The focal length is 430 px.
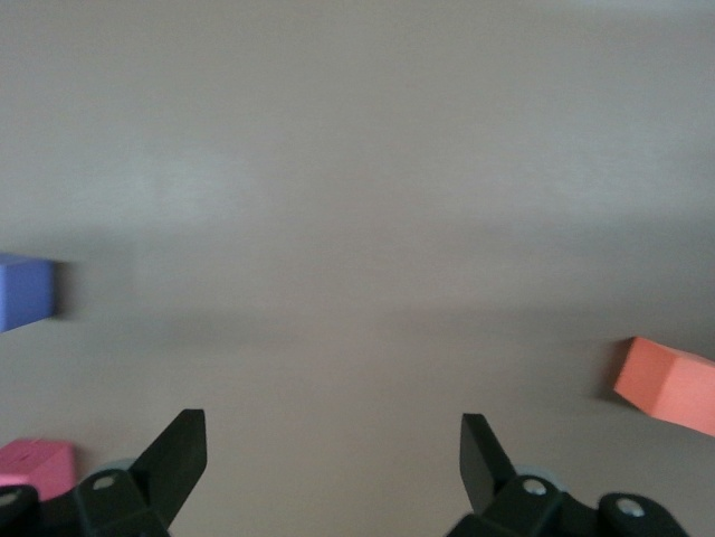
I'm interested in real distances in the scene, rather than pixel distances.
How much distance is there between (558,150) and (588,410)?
258mm

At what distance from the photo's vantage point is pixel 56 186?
0.411 m

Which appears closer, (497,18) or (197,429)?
(197,429)

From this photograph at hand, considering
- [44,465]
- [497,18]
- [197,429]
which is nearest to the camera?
[197,429]

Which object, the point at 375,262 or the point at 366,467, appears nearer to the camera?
the point at 375,262

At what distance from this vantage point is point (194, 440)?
0.142 metres

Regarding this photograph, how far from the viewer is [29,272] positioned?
0.399 meters

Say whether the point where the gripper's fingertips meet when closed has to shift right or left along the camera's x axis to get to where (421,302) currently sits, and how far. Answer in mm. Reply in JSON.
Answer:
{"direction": "right", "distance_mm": 69}

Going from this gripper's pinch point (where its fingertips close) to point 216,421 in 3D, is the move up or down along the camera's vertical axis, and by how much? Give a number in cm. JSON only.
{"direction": "down", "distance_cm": 9.0}

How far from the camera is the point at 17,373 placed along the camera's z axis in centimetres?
44.0

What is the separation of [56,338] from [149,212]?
0.537 ft

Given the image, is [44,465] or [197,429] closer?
[197,429]

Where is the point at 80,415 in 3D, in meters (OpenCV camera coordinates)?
(-0.291, 0.148, 0.445)

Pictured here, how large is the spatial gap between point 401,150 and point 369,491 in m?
0.347

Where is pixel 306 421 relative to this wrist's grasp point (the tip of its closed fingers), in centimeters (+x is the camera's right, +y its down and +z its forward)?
(-4.5, 8.8, 27.7)

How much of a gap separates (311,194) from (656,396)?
0.355m

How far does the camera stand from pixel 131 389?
17.33 inches

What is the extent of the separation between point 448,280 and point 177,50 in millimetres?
328

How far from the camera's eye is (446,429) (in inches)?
17.29

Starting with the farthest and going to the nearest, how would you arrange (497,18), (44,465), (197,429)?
(44,465) → (497,18) → (197,429)

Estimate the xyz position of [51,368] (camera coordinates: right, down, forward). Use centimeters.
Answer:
(-31.6, 9.7, 43.8)

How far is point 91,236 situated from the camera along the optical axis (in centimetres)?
41.8

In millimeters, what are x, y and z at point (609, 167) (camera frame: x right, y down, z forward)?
(230, -98, 398)

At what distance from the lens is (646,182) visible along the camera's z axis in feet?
1.312

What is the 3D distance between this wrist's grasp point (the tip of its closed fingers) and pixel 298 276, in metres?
0.267

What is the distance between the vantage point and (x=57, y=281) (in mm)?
425

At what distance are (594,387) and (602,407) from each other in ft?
0.077
